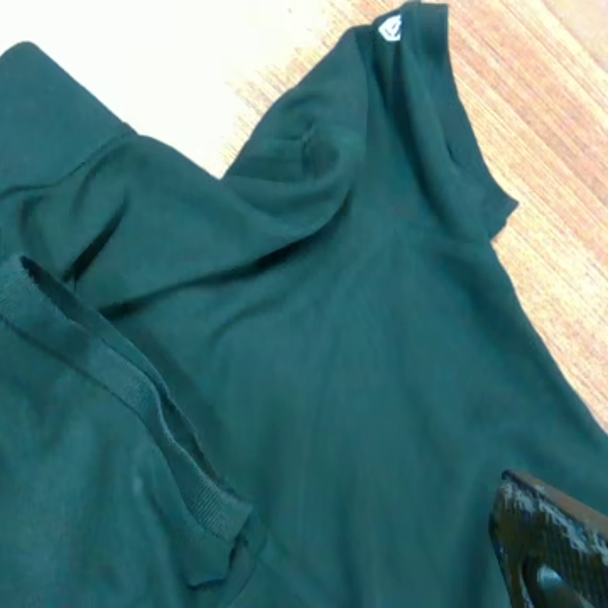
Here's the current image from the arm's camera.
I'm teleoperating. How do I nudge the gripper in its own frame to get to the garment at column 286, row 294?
27 millimetres to the right, then 41 millimetres down, then 172 millimetres forward
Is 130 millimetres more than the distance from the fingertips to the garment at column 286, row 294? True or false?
False
